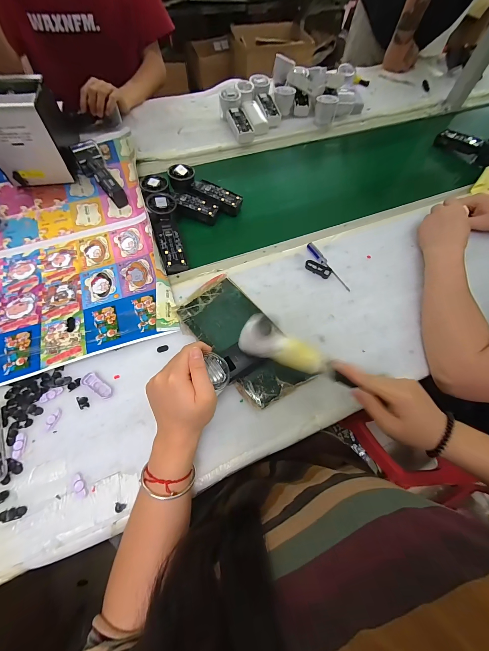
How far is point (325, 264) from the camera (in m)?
0.470
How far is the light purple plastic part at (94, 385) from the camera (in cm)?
36.7
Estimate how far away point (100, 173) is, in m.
0.522
